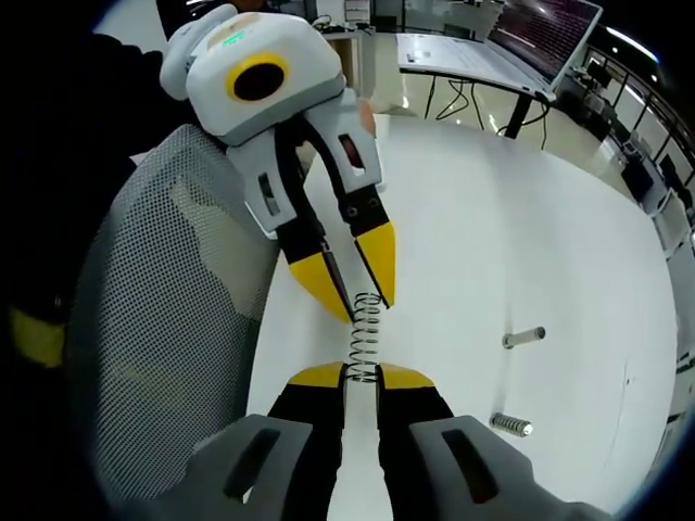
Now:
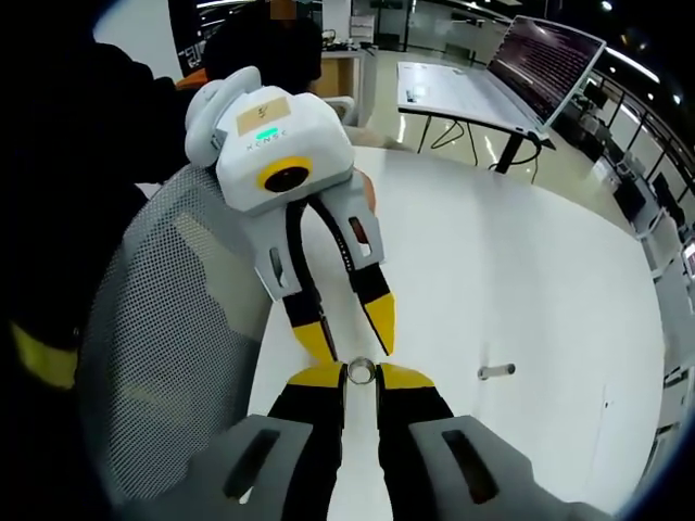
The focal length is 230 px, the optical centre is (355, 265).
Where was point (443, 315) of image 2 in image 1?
[462, 277]
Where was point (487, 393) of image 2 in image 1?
[512, 363]
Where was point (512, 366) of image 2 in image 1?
[541, 330]
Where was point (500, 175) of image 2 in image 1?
[509, 140]
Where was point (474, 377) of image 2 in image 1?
[498, 345]
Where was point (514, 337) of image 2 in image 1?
[537, 301]
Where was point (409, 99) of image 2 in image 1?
[410, 60]
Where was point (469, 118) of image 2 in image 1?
[473, 77]
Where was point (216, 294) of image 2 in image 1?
[212, 262]
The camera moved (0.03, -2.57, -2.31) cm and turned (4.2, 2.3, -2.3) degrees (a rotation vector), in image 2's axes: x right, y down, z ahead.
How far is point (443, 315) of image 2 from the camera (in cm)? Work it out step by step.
Same point in image 1: (462, 277)
Lens distortion: too large to triangulate
Depth by eye ≈ 25.9 cm
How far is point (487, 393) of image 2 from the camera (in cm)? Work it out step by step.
Same point in image 1: (512, 363)
Lens distortion: too large to triangulate
Depth by eye ≈ 20.9 cm
